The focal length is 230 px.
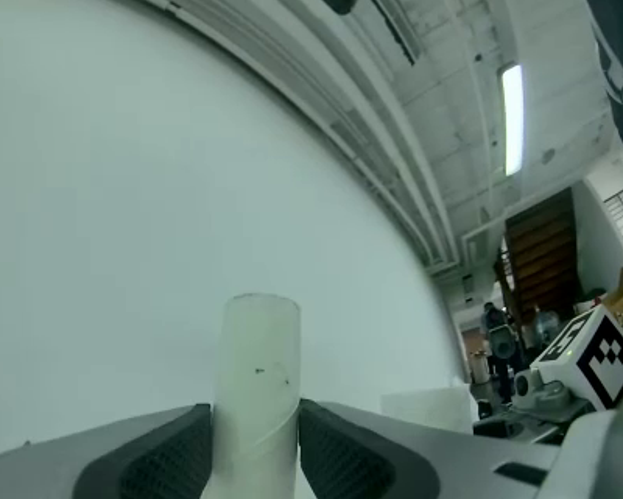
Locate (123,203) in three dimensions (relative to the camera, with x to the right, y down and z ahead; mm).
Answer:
(-250, -74, 257)

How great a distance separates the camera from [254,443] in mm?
84

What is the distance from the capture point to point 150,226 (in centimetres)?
27.7

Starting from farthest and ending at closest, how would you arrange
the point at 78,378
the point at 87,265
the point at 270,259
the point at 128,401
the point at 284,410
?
the point at 270,259, the point at 87,265, the point at 128,401, the point at 78,378, the point at 284,410

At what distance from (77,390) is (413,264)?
8.475ft

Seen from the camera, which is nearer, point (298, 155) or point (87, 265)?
point (87, 265)

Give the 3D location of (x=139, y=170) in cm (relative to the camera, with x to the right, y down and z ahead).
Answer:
(-26.1, -13.6, 30.3)

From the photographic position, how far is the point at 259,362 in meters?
0.095

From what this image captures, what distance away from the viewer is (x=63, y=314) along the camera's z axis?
0.142 m

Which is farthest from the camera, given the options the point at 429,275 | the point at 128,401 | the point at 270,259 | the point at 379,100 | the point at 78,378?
the point at 429,275

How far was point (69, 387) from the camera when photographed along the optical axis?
0.118 meters

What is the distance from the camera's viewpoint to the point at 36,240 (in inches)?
5.65

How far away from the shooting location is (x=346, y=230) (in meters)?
1.003

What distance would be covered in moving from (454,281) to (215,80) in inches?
184.04

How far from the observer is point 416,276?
2.271 metres

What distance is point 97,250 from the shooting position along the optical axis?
0.201 m

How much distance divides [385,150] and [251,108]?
1.175 metres

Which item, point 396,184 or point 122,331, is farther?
point 396,184

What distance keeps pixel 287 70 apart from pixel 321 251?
1.139 meters

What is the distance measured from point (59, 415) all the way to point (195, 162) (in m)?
0.460

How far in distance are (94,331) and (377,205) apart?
2097mm

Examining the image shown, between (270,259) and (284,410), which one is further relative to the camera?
(270,259)

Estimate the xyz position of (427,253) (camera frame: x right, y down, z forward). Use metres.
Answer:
(1.599, 0.025, 3.264)
